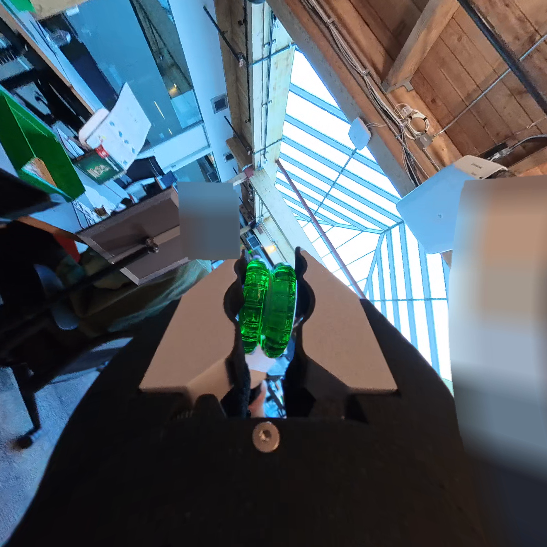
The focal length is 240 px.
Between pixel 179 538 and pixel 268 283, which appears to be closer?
pixel 179 538

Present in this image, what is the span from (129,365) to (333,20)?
3297 mm

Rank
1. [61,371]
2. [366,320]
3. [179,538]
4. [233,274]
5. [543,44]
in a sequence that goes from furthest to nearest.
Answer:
1. [543,44]
2. [61,371]
3. [233,274]
4. [366,320]
5. [179,538]

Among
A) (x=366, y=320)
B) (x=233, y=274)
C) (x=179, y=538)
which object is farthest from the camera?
(x=233, y=274)

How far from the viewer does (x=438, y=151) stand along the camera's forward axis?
2.166 metres

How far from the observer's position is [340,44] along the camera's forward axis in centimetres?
221.5

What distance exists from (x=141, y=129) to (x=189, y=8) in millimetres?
4323

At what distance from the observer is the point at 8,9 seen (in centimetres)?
150.6

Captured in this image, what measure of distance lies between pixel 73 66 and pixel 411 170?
369.0cm

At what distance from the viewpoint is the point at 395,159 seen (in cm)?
218.7

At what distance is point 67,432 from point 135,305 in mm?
1047

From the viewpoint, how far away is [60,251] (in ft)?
3.089

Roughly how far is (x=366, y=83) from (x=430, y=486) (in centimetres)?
294.5

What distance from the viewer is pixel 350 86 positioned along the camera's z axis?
2208mm

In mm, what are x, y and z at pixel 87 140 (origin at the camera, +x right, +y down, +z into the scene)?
(-978, -698, 1234)

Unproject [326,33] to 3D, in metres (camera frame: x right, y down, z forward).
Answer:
(0.510, -2.299, 2.253)

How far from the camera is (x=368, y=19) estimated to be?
2.272 meters

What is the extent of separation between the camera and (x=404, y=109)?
217.1 centimetres

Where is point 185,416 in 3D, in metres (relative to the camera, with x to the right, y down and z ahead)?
(-0.024, 0.039, 0.064)

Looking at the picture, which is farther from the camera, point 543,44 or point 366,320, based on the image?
point 543,44

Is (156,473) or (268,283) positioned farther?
(268,283)

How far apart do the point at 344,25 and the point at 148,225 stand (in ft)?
9.734

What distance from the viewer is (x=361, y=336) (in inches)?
3.07
